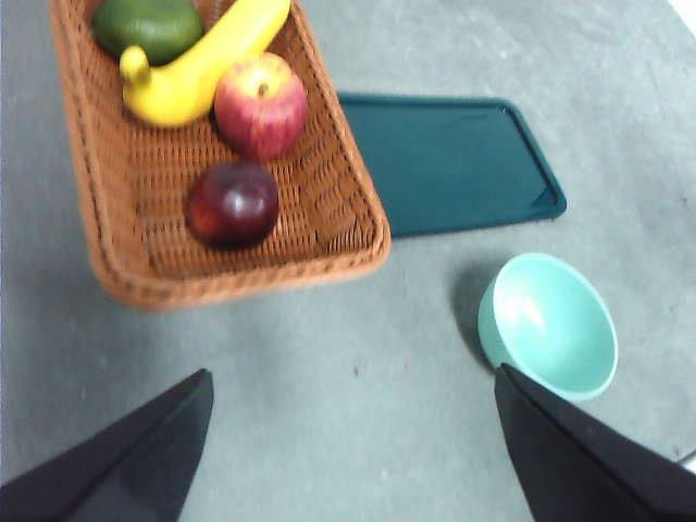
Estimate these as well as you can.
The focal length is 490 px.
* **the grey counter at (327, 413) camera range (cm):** 35.1
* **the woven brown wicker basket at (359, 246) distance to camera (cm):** 36.4
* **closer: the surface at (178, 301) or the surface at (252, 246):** surface at (178, 301)
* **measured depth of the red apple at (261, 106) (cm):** 35.6
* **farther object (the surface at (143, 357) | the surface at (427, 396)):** surface at (427, 396)
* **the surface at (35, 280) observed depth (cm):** 31.8
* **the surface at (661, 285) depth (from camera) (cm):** 56.2
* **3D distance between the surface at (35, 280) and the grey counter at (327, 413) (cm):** 21.1
